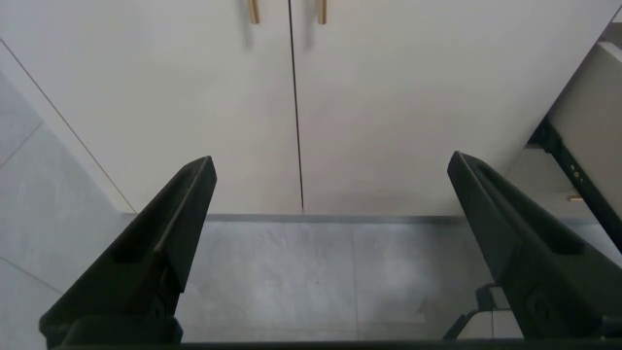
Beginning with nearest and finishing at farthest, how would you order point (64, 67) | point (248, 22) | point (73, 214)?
1. point (248, 22)
2. point (64, 67)
3. point (73, 214)

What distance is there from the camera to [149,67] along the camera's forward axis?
455 mm

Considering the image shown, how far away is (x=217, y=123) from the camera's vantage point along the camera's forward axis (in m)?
0.53

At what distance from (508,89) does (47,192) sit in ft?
2.53

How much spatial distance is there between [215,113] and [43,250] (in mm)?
385

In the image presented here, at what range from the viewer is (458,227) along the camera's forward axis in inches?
32.66

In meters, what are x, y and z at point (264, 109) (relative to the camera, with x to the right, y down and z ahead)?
(-0.072, -0.106, 0.498)

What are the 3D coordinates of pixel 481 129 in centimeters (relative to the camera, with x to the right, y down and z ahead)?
(28.3, -7.9, 52.4)

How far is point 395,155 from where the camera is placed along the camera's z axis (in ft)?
1.87

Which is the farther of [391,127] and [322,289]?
[322,289]

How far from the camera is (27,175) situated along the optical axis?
513 millimetres

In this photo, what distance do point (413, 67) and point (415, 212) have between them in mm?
368

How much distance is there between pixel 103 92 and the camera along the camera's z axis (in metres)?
0.50

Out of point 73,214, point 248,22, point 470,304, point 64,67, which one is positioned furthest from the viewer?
point 470,304

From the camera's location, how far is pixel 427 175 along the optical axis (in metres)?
0.61

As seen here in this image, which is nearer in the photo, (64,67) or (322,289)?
(64,67)

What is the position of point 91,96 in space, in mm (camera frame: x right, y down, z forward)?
(-348, -128, 502)

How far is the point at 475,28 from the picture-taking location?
0.40m

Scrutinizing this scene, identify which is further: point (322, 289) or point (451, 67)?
point (322, 289)

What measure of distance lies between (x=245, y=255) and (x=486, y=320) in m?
0.52

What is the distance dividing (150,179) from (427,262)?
2.141 feet

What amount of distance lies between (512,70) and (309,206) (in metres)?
0.43

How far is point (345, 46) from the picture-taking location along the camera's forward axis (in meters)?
0.42
